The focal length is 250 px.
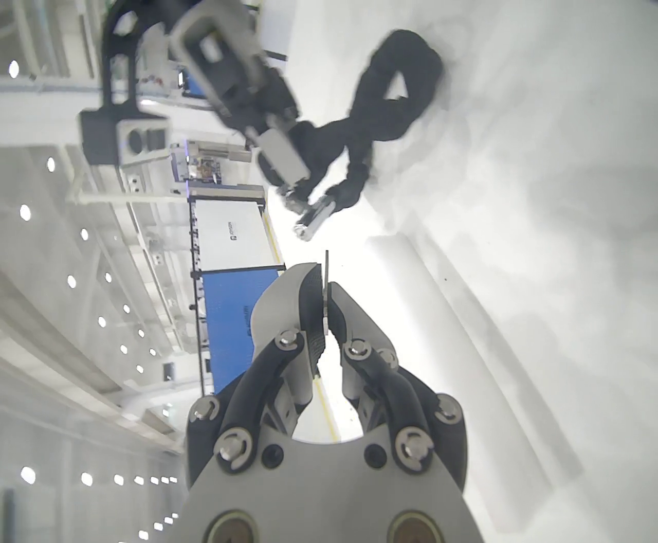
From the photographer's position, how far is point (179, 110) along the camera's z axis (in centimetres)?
338.1

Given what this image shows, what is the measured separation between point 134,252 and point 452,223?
651.0 centimetres

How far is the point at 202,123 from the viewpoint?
11.859 ft

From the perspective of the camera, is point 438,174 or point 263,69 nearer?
point 263,69

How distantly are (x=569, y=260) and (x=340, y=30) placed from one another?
1.402 ft

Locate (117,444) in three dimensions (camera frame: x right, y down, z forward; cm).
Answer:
(-428.7, 336.6, 473.7)

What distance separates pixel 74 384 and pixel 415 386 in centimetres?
572.2

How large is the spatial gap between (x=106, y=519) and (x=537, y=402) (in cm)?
681.7

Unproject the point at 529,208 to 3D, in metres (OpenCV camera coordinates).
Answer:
(0.137, -0.049, 0.157)

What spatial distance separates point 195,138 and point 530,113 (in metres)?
4.725

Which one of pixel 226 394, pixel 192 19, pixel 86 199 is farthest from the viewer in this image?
pixel 86 199

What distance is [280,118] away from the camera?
17.5 cm

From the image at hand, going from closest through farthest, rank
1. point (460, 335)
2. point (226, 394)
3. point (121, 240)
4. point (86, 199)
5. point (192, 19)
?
point (226, 394), point (192, 19), point (460, 335), point (86, 199), point (121, 240)

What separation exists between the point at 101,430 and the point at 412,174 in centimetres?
677.0

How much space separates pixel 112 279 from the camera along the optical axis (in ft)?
16.713

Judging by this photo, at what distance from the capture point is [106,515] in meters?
3.816

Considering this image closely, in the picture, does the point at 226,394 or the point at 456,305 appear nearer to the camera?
the point at 226,394

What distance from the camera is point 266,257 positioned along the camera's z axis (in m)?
3.497

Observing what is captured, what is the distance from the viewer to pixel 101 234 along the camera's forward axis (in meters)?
4.676

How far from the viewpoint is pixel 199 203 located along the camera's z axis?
134.11 inches

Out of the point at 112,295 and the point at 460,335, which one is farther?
the point at 112,295

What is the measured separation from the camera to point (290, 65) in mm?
522

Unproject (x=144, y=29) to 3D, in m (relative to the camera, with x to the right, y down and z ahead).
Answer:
(-0.125, -0.175, 0.151)
